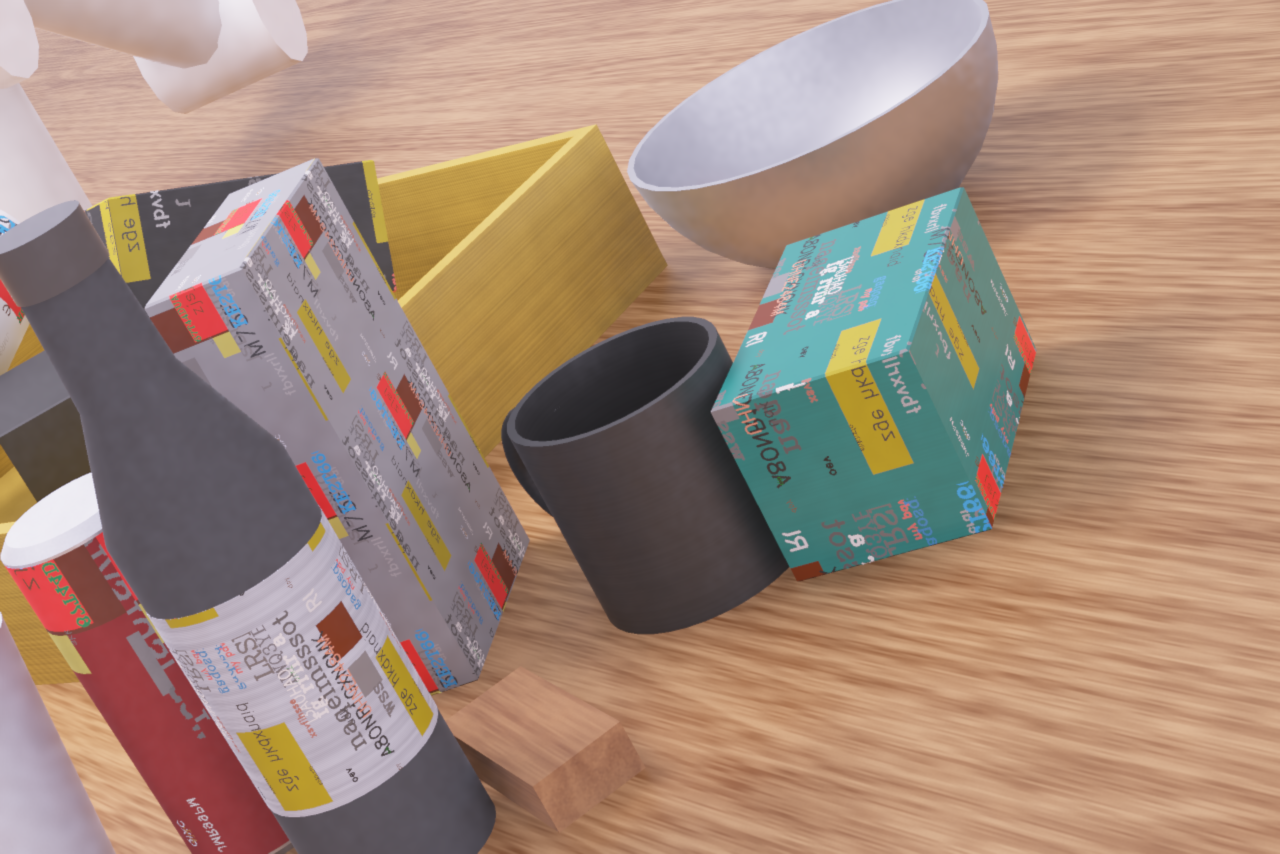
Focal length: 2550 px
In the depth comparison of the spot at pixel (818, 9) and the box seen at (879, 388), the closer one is the box seen at (879, 388).
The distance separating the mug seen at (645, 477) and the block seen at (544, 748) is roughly 99 mm.
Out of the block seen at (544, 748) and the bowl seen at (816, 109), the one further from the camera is the bowl.
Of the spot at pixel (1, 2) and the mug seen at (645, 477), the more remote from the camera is the spot at pixel (1, 2).
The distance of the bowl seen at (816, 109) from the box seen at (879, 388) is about 381 mm.
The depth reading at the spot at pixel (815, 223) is 1027 mm.
